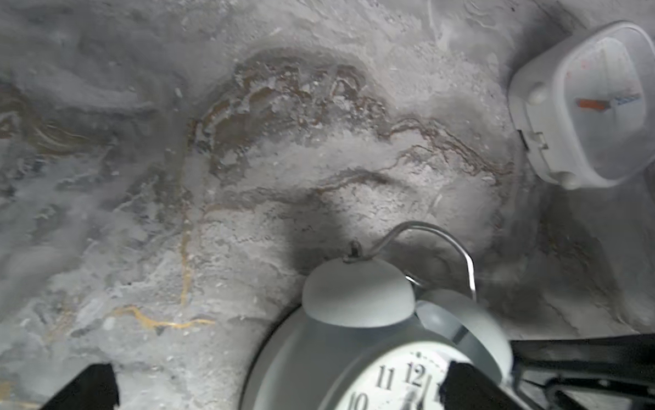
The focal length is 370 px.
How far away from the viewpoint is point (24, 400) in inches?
5.35

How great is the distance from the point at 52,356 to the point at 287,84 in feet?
0.514

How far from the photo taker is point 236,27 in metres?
0.178

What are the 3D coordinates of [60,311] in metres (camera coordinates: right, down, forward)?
(-0.110, 0.041, 0.141)

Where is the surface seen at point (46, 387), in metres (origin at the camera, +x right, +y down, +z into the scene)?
(-0.113, 0.068, 0.139)

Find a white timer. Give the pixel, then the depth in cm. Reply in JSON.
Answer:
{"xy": [591, 107], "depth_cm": 26.1}

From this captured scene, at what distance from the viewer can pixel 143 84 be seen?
15.7 centimetres

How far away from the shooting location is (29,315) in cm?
13.6

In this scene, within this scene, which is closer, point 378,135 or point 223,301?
point 223,301

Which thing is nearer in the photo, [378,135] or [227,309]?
[227,309]

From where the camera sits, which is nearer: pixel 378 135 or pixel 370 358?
pixel 370 358

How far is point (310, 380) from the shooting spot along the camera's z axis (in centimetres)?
15.4

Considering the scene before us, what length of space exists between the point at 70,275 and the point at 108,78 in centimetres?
8.0

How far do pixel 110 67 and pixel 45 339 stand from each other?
0.110m

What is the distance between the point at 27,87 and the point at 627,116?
1.152 feet

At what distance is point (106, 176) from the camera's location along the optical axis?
0.149 m

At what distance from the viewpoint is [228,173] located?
0.577ft

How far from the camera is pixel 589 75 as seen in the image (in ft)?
0.851
